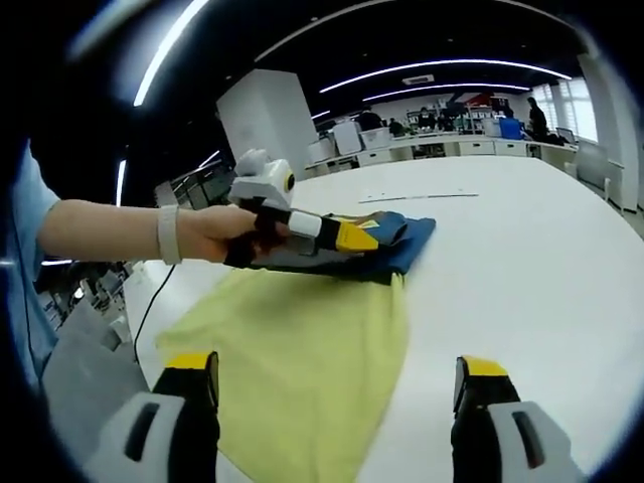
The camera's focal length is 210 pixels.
Looking through the camera, the surface at (351, 154) is about 2249 millimetres away.
The camera's distance to the surface at (389, 358) comes out to 153 millimetres.
Seen from the camera, the surface at (318, 368) lies at a depth of 161 millimetres.
Measured from the camera, the surface at (253, 109) is 2289 millimetres away.
Measured from the camera, the surface at (237, 361) is 189 millimetres away.
